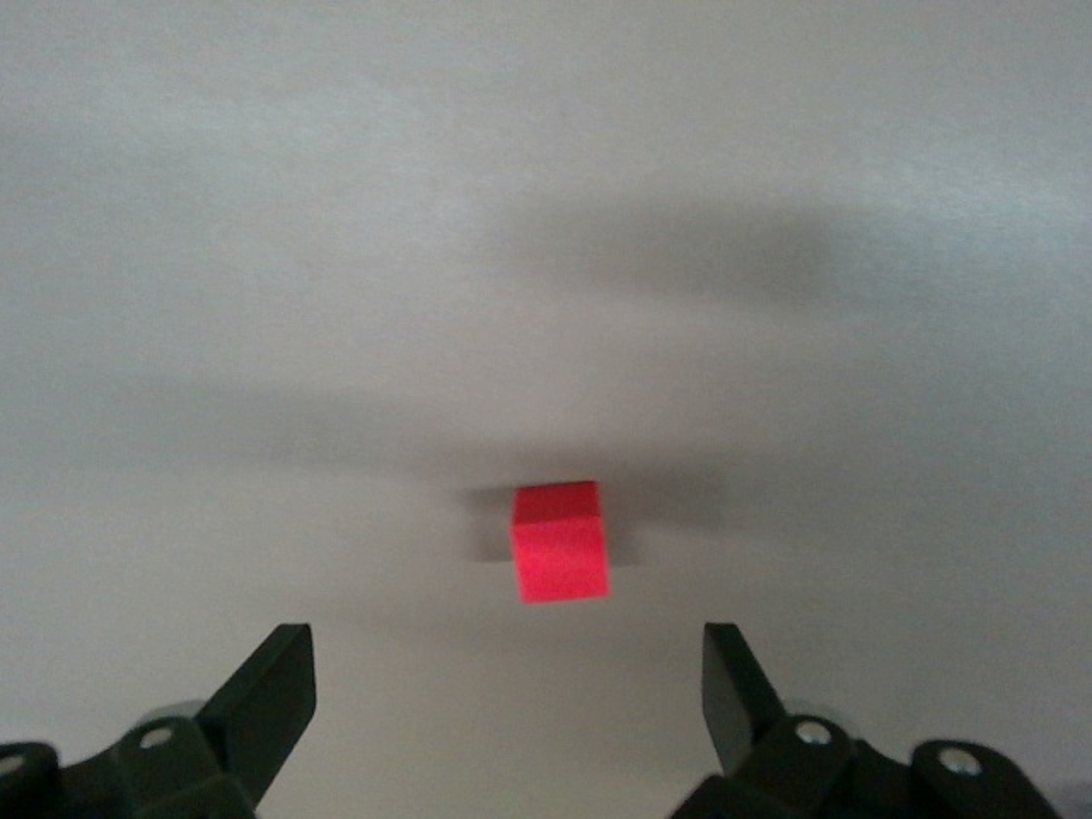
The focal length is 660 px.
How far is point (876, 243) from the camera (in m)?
0.24
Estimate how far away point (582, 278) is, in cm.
24.8
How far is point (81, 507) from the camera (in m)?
0.29
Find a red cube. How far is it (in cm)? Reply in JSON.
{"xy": [560, 543], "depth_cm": 24.3}
